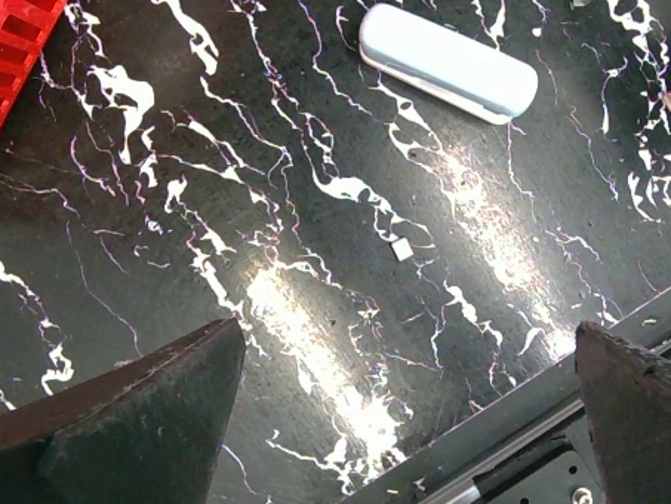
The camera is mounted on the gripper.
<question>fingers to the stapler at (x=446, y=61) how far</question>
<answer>About 213mm.</answer>
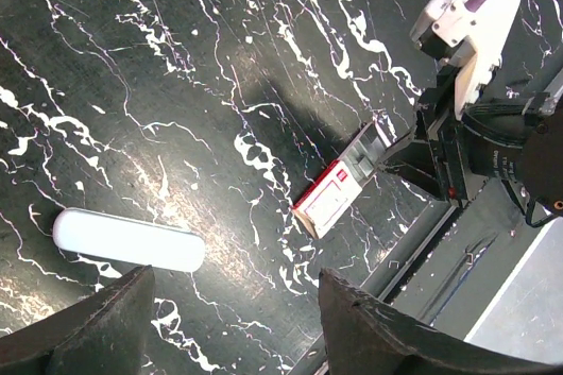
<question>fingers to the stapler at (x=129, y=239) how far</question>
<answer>About 155mm.</answer>
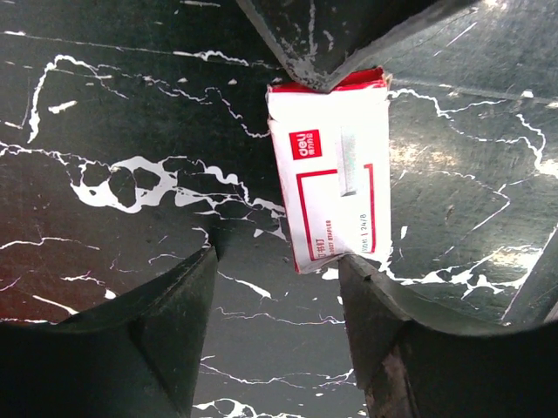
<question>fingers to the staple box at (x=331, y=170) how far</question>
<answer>About 49mm.</answer>
